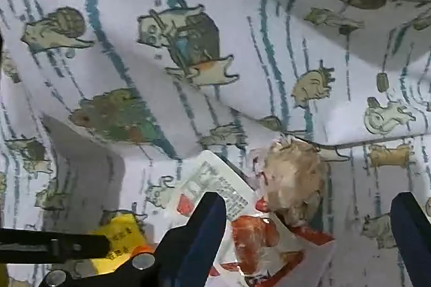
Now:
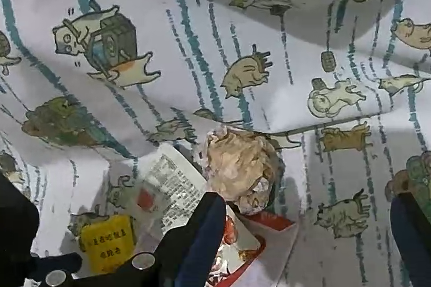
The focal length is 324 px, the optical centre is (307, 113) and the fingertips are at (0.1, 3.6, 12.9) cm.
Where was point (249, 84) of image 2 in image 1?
[313, 96]
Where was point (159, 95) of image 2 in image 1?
[230, 98]
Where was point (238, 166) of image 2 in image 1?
[297, 176]
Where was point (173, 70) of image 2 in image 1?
[248, 75]
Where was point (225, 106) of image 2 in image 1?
[292, 116]
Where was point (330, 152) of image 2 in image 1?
[376, 168]
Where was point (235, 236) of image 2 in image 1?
[278, 239]
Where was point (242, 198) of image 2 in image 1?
[293, 206]
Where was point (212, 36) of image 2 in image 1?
[286, 48]
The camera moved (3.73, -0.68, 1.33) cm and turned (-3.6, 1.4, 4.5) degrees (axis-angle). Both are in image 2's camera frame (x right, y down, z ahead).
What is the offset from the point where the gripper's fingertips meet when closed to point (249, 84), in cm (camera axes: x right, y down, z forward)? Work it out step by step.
In image 1: (313, 96)
Lens distortion: small
Corrected for the turn = (313, 96) rotated by (3.6, -1.4, -4.5) degrees = (303, 75)
Shift in x = 303 - 249 = 54 px
Pixels from centre = 303 - 307 = -4 px
Depth = (focal length * move right - pixels from centre * move ahead) / shift = (324 * 3.73 - (-4) * 1.33) / 54 = (1208.52 - (-5.32)) / 54 = 1213.84 / 54 = 22.5 cm
Right of the camera: about -4.2 cm
Down from the camera: about -2.1 cm
Offset = (right, down, depth) - fingertips = (-4.2, -2.1, 22.5) - (0.1, 3.6, 12.9) = (-4.3, -5.7, 9.6) cm
Would closing now pinch that exact spot? no
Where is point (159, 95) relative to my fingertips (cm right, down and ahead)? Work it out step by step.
In image 1: (230, 98)
Lens distortion: too large to triangulate
Depth by eye: about 17.7 cm
Right of the camera: about -8.8 cm
Down from the camera: about -1.1 cm
Offset = (right, down, depth) - fingertips = (-8.8, -1.1, 17.7) - (0.1, 3.6, 12.9) = (-8.9, -4.7, 4.8) cm
Would closing now pinch that exact spot? no
